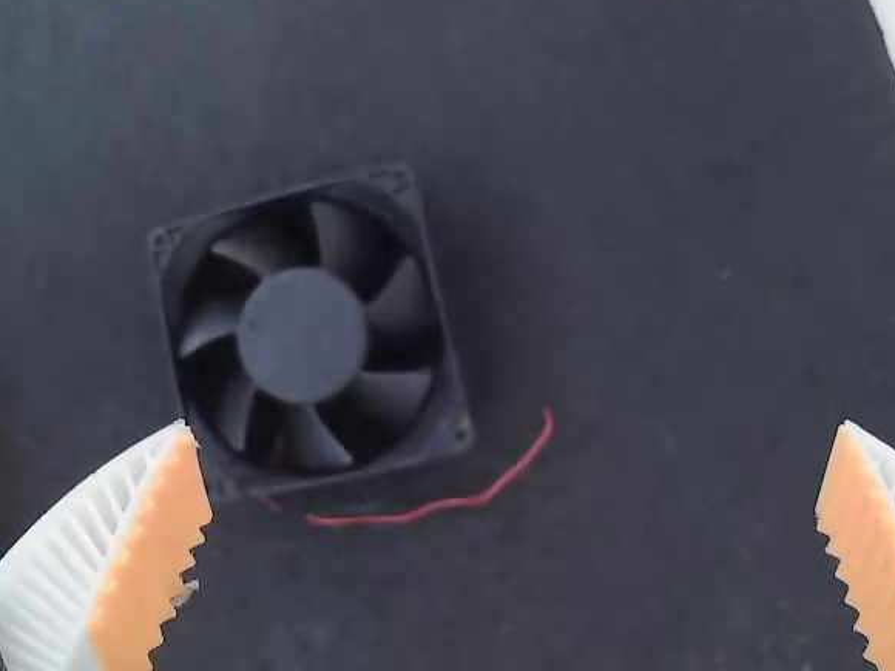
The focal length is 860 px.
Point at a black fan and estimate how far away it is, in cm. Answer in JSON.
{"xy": [304, 320], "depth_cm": 26.3}
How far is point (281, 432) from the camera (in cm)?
26.4
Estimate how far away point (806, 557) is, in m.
0.284
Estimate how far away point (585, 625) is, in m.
0.282
